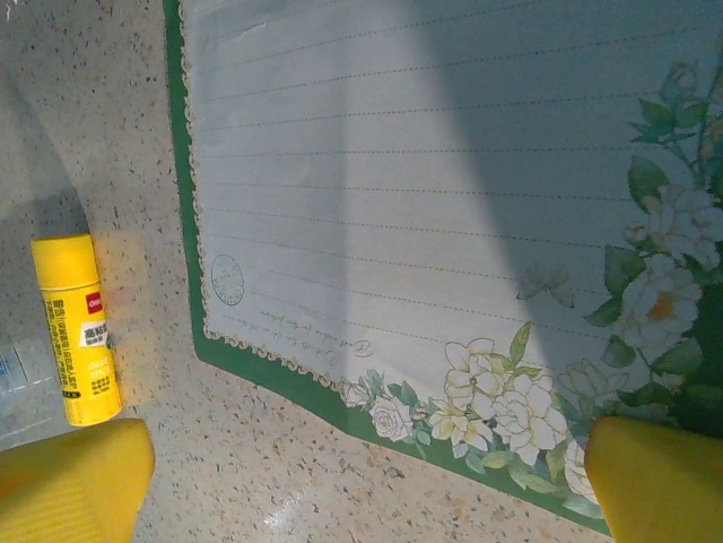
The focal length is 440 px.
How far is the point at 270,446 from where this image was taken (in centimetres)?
16.4

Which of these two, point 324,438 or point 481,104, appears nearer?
point 481,104

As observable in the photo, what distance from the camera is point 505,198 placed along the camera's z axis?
0.10 meters

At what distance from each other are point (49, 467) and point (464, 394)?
8.5 cm

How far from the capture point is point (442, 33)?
0.10 metres

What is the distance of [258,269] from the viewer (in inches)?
5.88

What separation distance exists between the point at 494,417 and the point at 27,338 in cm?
36.1

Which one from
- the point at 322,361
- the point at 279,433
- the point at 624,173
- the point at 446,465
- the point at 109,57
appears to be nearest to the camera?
the point at 624,173

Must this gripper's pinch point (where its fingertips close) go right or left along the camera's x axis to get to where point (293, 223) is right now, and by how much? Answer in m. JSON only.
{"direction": "left", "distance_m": 0.023}

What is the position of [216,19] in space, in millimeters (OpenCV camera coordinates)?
(-46, -81, 138)

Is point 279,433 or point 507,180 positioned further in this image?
point 279,433

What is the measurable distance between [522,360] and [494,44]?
6.8cm

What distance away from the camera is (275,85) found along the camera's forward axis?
128 millimetres

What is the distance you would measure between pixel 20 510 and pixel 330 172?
0.311ft

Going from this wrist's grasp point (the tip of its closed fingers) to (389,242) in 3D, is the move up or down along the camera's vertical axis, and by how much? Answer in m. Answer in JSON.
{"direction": "up", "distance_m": 0.043}

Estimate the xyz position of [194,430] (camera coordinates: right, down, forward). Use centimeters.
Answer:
(-7.6, 6.9, 19.8)

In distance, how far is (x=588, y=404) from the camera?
9.2cm

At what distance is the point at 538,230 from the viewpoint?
0.300 feet

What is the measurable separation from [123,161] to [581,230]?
7.27 inches

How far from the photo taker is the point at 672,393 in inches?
3.24

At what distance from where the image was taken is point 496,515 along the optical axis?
11.1 centimetres

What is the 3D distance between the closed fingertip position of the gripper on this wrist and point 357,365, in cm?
3.8

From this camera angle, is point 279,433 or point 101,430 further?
point 279,433

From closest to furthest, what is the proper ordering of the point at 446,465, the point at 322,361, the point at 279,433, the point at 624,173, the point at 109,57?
the point at 624,173 < the point at 446,465 < the point at 322,361 < the point at 279,433 < the point at 109,57

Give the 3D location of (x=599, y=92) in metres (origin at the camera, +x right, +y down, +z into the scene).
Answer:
(0.043, -0.034, 0.080)

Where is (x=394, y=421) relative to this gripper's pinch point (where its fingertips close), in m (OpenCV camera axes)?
(0.008, 0.007, 0.032)

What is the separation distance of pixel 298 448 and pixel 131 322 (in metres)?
0.12
